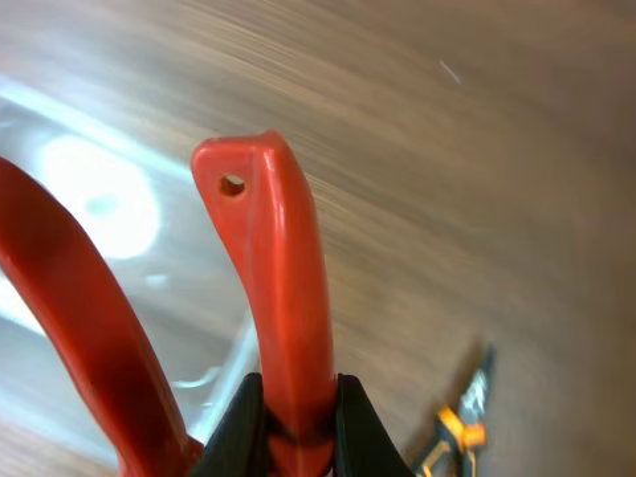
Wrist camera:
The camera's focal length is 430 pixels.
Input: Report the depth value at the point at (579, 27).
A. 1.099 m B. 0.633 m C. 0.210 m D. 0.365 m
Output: D
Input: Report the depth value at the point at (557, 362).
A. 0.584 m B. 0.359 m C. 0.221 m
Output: B
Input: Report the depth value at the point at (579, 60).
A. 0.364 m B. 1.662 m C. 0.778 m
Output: A
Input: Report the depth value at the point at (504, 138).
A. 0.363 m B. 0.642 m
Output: A
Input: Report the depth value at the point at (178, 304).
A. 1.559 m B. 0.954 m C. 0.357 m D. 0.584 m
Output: C
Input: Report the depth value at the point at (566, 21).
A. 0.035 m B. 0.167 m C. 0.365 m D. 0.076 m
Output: C
